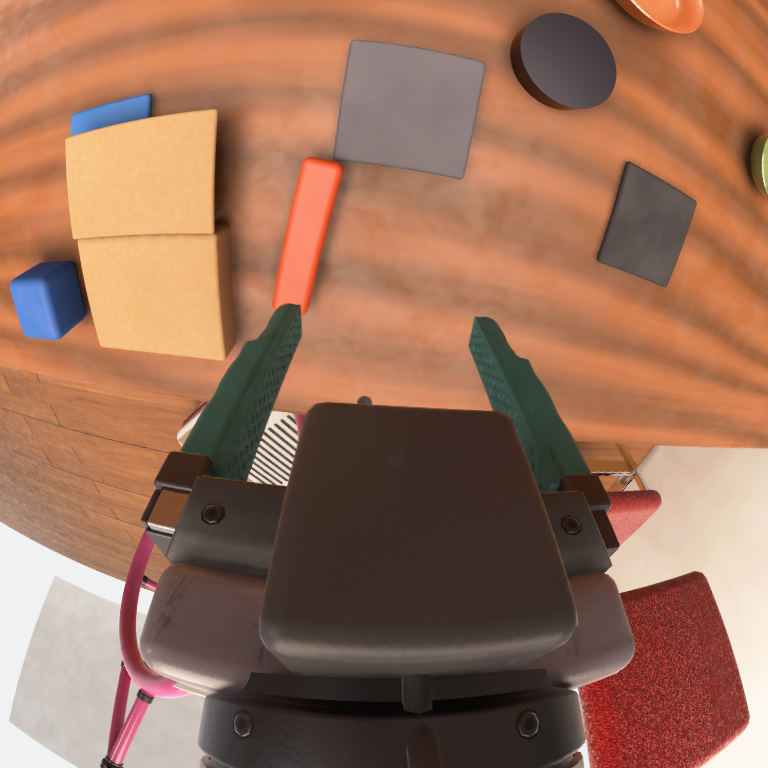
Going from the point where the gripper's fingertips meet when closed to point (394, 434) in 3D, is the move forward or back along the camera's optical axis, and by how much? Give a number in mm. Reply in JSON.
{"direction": "back", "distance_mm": 120}

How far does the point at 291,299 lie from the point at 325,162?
95mm

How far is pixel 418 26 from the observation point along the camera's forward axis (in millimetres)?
139

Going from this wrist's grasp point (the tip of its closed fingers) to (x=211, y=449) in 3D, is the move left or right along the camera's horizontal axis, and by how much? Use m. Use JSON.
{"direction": "left", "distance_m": 0.045}

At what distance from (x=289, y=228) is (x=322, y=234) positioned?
22 mm

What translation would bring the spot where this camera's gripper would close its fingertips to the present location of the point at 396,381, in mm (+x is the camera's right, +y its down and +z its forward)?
(9, 26, 133)

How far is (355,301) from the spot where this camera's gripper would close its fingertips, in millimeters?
98

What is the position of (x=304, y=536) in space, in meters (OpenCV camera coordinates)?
(-0.008, 0.015, 0.033)

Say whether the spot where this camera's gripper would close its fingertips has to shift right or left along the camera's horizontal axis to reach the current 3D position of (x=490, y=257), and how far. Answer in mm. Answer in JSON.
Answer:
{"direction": "right", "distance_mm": 74}

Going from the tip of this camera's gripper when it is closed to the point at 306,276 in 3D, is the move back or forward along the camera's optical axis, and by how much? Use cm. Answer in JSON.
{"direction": "forward", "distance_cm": 5.9}

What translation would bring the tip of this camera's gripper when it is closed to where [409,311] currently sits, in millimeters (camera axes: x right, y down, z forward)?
(17, -26, 95)

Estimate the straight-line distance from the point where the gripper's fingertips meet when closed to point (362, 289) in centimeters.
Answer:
9.5

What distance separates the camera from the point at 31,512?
2.248 m

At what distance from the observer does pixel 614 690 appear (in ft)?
1.335

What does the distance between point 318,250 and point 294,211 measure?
1.19 inches

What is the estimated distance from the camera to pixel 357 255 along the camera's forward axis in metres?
0.235

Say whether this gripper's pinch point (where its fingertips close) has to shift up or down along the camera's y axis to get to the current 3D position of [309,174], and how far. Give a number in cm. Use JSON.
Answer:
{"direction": "up", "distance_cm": 9.7}

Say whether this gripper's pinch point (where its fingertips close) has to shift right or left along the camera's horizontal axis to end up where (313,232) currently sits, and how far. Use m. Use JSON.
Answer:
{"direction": "left", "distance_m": 0.046}

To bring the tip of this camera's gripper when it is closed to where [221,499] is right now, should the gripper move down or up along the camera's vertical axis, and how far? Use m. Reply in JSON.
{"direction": "down", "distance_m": 0.049}

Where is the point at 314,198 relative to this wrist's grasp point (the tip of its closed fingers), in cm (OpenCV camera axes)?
(-4.4, -8.5, 2.8)
